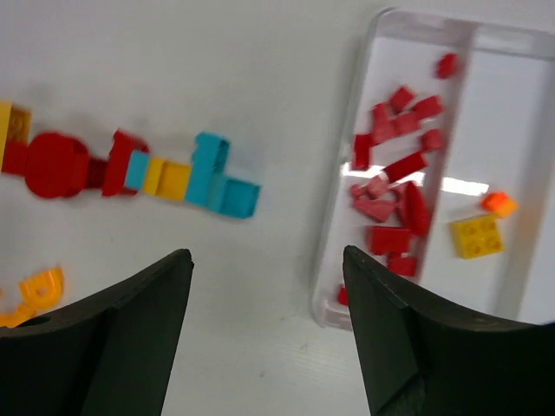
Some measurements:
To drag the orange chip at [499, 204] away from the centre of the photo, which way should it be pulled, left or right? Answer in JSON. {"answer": "right"}
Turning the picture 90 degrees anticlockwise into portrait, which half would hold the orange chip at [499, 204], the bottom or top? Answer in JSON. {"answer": "top"}
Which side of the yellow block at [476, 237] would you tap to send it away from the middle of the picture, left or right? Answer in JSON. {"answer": "left"}
